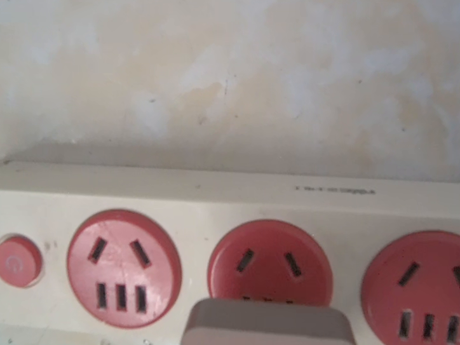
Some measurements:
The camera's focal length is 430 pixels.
If someone wrongly assumed the pinkish plug at x=260, y=331 and the red button at x=17, y=261 were equally far from the camera, would they overestimate or underestimate how big the red button at x=17, y=261 is compared with the pinkish plug at x=260, y=331?
underestimate
With two side-by-side cameras at this spot, which would have the smaller pixel offset between views: the red button at x=17, y=261 or the pinkish plug at x=260, y=331?
the red button
Trading the positions of the pinkish plug at x=260, y=331 and the red button at x=17, y=261, which of them, the red button at x=17, y=261 or the pinkish plug at x=260, y=331, moves to the left?
the pinkish plug
Of the pinkish plug at x=260, y=331 or the red button at x=17, y=261, which would a right-moving sweep hit last?
the pinkish plug
